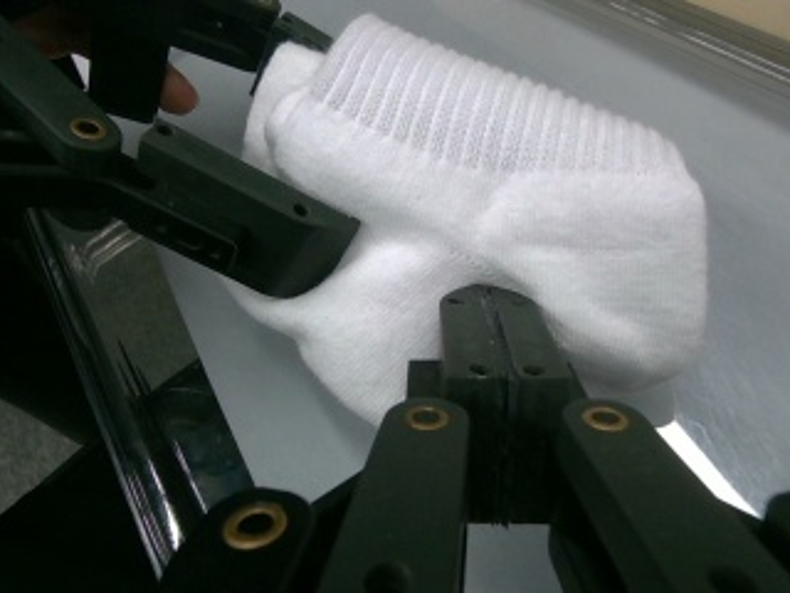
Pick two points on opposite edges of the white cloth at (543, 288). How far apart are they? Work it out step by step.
True span ≈ 7.0 cm
Edge pixels: (307, 192), (695, 350)
Span in pixels = √((695 − 307)² + (350 − 192)²) = 419 px
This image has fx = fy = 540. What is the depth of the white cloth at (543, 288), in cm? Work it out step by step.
Depth = focal length × true span / span in pixels = 540 × 7.0 / 419 = 9.0 cm
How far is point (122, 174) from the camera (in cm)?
9.3
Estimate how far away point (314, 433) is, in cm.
12.8
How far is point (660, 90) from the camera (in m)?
0.156
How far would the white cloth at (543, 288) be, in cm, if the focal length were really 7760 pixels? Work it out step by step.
Depth = focal length × true span / span in pixels = 7760 × 7.0 / 419 = 129.6 cm
